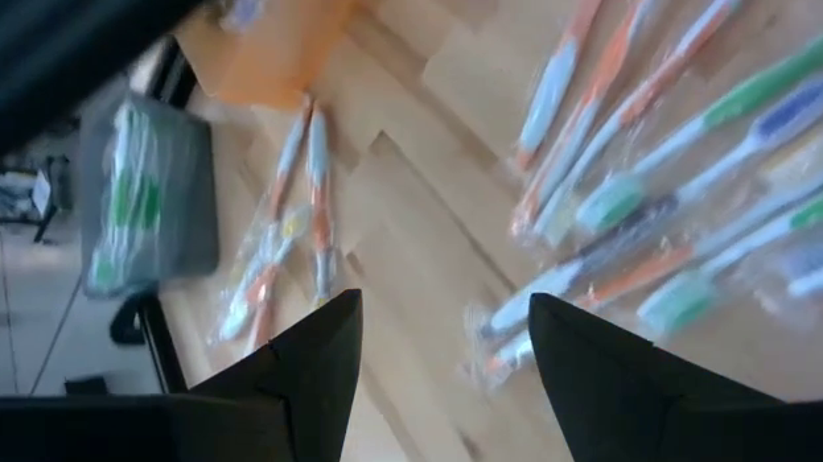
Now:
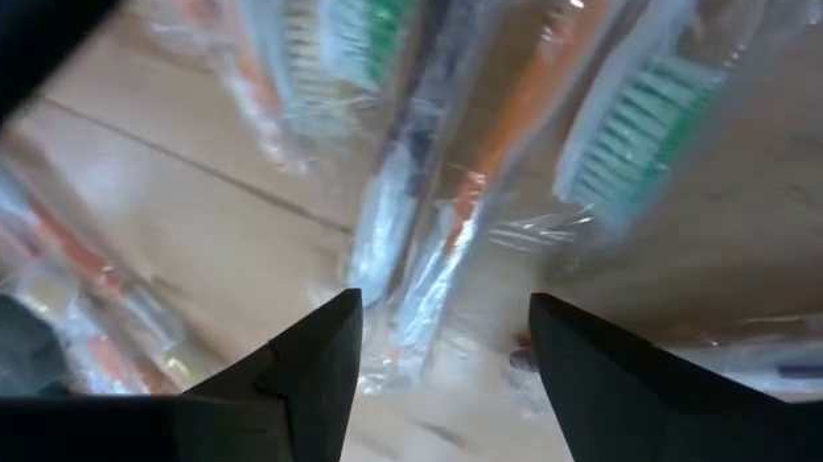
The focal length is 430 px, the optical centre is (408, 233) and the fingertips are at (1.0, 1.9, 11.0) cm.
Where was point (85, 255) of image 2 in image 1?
[322, 218]
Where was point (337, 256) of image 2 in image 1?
[497, 299]
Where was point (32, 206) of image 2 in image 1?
[322, 179]
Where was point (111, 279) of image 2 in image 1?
[323, 239]
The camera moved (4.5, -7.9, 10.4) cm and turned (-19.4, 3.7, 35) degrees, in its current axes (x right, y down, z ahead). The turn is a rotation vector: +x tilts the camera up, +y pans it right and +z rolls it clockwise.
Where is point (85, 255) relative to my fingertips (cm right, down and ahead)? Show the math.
Match in image 1: (322, 218)
Lens distortion: small
Corrected for the turn = (322, 218) rotated by (19.4, -3.7, -35) degrees = (252, 139)
Shift in x = 252 - 85 = 167 px
Pixels from centre = 252 - 408 = -156 px
Depth = (focal length · move right - pixels from centre · move ahead) / shift = (430 · 4.5 - (-156) · 10.4) / 167 = (1935 - (-1622.4)) / 167 = 3557.4 / 167 = 21.3 cm
Right of the camera ≈ -16.2 cm
Down from the camera ≈ 1.1 cm
From the fingertips = (right, down, depth) - fingertips = (-16.2, 1.1, 21.3) - (1.0, 1.9, 11.0) = (-17.2, -0.8, 10.3) cm
Between the fingers? no
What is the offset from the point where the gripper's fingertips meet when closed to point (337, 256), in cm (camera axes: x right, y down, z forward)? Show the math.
Match in image 1: (497, 299)
Lens distortion: small
Corrected for the turn = (497, 299) rotated by (19.4, -3.7, -35) degrees = (450, 105)
Shift in y = 105 - 256 = -151 px
Pixels from centre = 105 - 233 = -128 px
Depth = (focal length · move down - pixels from centre · move ahead) / shift = (430 · (-7.9) - (-128) · 10.4) / (-151) = (-3397 - (-1331.2)) / (-151) = -2065.8 / (-151) = 13.7 cm
Right of the camera = (x - centre x) · depth / focal length = (337 - 408) · 13.7 / 430 = -2.3 cm
Down from the camera = (y - centre y) · depth / focal length = (256 - 233) · 13.7 / 430 = 0.7 cm
From the fingertips = (right, down, depth) - fingertips = (-2.3, 0.7, 13.7) - (1.0, 1.9, 11.0) = (-3.3, -1.2, 2.7) cm
Between the fingers? no
